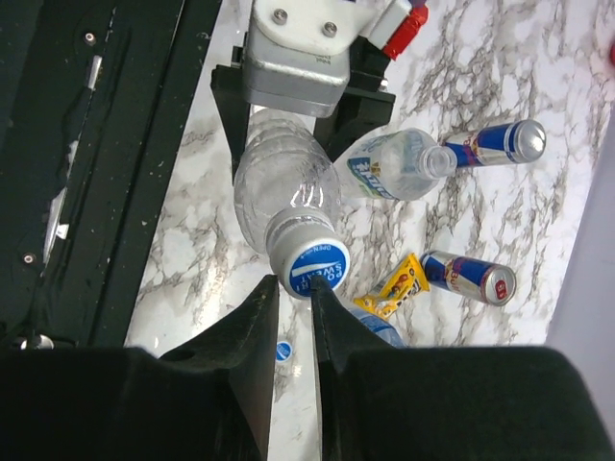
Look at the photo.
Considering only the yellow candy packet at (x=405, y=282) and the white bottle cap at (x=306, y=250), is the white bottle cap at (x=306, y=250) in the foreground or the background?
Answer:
The foreground.
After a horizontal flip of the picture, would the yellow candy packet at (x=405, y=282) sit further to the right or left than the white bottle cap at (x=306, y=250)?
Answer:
Left.
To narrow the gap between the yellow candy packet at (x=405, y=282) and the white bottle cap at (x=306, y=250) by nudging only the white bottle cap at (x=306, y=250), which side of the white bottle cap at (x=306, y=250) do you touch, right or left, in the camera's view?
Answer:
Left.
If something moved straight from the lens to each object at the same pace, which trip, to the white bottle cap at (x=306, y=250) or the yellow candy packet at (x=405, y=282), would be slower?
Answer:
The yellow candy packet.
